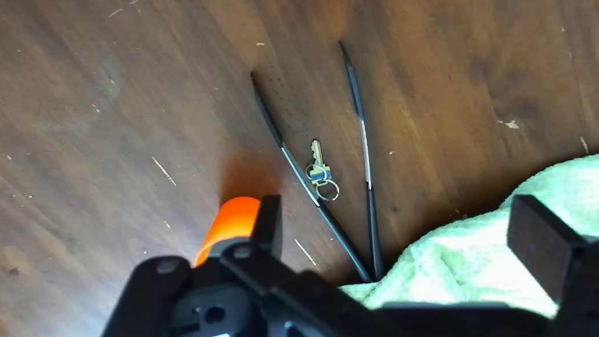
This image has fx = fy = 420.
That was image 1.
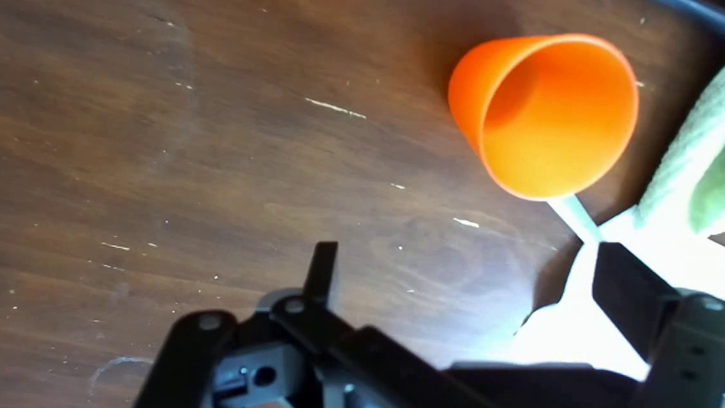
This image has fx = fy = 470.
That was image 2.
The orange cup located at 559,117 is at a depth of 10.6 inches.
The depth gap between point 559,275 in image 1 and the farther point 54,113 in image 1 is 10.7 inches.
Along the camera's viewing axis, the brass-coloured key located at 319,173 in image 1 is 17.0 inches out.
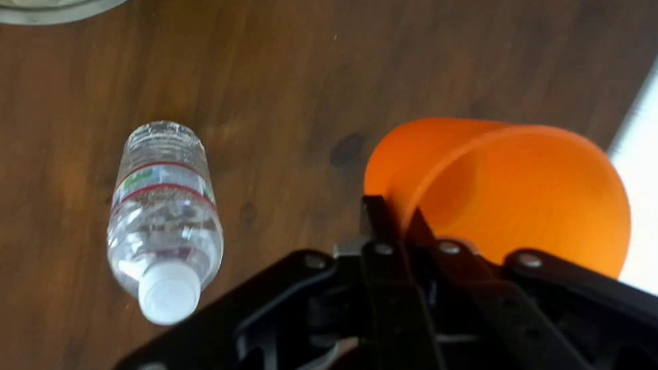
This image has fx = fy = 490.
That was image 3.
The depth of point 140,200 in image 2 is 11.4 inches.
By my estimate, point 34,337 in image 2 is 12.5 inches from the camera.
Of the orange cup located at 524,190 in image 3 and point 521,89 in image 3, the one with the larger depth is point 521,89 in image 3.
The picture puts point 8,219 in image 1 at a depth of 17.7 inches.
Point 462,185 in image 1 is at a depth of 17.6 inches.
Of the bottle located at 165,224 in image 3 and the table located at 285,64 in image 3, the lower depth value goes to the bottle.
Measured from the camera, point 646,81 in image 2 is 11.8 inches away.
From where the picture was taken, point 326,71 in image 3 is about 16.7 inches away.
